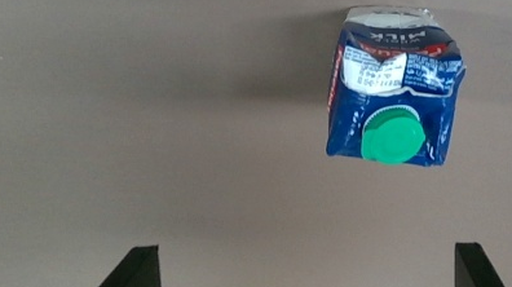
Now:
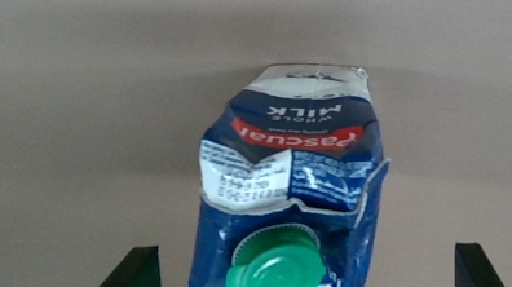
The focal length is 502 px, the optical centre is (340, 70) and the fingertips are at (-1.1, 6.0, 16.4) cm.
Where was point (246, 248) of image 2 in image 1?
[375, 119]
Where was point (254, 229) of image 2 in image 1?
[379, 107]
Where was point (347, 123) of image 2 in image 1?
[432, 42]
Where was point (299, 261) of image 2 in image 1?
[408, 130]
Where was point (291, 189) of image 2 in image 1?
[404, 81]
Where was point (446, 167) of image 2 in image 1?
[496, 91]
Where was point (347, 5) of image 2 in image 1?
out of view
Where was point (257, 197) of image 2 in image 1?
[383, 84]
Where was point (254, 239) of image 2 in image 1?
[380, 114]
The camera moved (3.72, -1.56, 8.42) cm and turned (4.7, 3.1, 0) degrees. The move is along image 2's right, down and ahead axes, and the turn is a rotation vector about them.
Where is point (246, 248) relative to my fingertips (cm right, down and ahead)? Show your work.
Same point in image 1: (375, 119)
Lens distortion: small
Without the rotation = (375, 119) rotated by (-4.7, -3.1, 0) degrees = (348, 161)
Shift in x = 348 − 246 = 102 px
Pixels from centre = 348 − 340 = 8 px
Depth = (focal length × move right − pixels from centre × move ahead) ÷ shift = (502 × 3.72 − 8 × 8.42) ÷ 102 = (1867.44 − 67.36) ÷ 102 = 1800.08 ÷ 102 = 17.6 cm
Right of the camera = (x − centre x) × depth ÷ focal length = (246 − 340) × 17.6 ÷ 502 = -3.3 cm
Down from the camera = (y − centre y) × depth ÷ focal length = (248 − 70) × 17.6 ÷ 502 = 6.2 cm
From the fingertips = (right, down, depth) − fingertips = (-3.3, 6.2, 17.6) − (-1.1, 6.0, 16.4) = (-2.2, 0.2, 1.2) cm
If I closed now, would that point be between the fingertips? maybe
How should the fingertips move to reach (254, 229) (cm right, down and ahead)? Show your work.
Same point in image 1: (379, 107)
Lens distortion: small
Without the rotation = (379, 107) rotated by (-4.7, -3.1, 0) degrees = (352, 149)
Shift in x = 352 − 254 = 98 px
Pixels from centre = 352 − 340 = 12 px
Depth = (focal length × move right − pixels from centre × move ahead) ÷ shift = (502 × 3.72 − 12 × 8.42) ÷ 98 = (1867.44 − 101.04) ÷ 98 = 1766.4 ÷ 98 = 18.0 cm
Right of the camera = (x − centre x) × depth ÷ focal length = (254 − 340) × 18.0 ÷ 502 = -3.1 cm
Down from the camera = (y − centre y) × depth ÷ focal length = (229 − 70) × 18.0 ÷ 502 = 5.7 cm
From the fingertips = (right, down, depth) − fingertips = (-3.1, 5.7, 18.0) − (-1.1, 6.0, 16.4) = (-2.0, -0.3, 1.6) cm
If I closed now, would that point be between the fingertips? no
